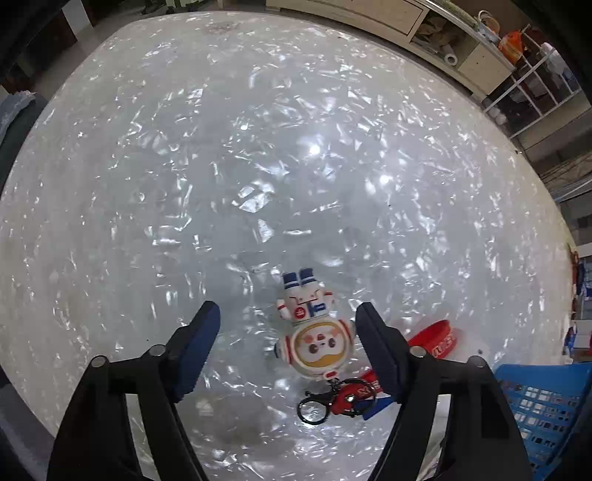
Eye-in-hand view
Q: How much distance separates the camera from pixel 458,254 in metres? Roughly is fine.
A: 0.15
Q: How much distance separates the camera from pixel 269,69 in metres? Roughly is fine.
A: 0.16
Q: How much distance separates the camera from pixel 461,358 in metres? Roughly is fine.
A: 0.14
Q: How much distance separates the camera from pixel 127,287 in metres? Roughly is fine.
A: 0.12
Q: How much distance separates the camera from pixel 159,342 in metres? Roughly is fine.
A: 0.12
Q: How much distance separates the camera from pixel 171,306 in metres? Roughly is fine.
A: 0.12
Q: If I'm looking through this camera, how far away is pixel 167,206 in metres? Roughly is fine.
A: 0.13
